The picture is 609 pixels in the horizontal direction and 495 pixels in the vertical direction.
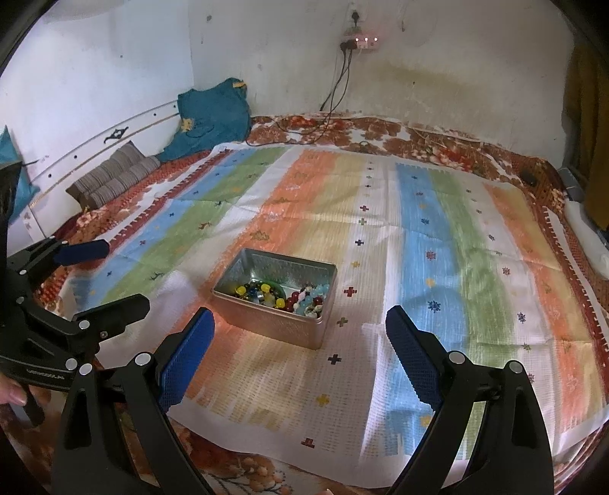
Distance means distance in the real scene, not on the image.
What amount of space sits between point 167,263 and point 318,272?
0.914 ft

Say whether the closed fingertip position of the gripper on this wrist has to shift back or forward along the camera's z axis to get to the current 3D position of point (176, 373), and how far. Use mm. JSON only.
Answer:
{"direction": "back", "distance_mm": 60}

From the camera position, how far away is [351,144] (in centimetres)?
79.7

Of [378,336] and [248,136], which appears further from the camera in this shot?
[248,136]

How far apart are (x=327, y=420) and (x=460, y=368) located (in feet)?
0.605

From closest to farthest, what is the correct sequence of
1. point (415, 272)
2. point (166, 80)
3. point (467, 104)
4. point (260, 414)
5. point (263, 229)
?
point (260, 414), point (415, 272), point (263, 229), point (467, 104), point (166, 80)

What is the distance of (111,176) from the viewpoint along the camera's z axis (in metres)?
0.634

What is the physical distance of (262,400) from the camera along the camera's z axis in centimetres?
21.2

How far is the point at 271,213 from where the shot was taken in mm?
494

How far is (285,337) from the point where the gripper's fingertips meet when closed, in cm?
15.9

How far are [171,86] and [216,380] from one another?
1.372 m

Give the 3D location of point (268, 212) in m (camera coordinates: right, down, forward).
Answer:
(-0.077, -0.079, 0.497)

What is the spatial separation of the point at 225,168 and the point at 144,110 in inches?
26.38

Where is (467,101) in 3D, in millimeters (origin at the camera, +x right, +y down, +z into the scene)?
(710, -640, 678)

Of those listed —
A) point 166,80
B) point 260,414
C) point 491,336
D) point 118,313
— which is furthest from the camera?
point 166,80

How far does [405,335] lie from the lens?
0.091 meters

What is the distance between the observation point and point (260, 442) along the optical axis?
6.61 inches

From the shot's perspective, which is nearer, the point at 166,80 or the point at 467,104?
the point at 467,104

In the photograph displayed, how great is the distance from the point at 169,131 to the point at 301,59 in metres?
0.742

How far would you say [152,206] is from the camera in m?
0.557

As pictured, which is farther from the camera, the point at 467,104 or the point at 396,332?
the point at 467,104

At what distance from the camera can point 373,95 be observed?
0.838m

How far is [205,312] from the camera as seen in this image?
0.331 feet

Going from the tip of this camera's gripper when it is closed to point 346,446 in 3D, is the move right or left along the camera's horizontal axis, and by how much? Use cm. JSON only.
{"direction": "right", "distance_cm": 4.0}

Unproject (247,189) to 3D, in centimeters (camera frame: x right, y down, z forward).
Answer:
(-14.4, -15.3, 57.3)

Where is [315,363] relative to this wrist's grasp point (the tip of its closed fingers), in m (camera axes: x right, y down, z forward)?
(0.012, 0.097, 0.122)

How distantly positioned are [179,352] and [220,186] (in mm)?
596
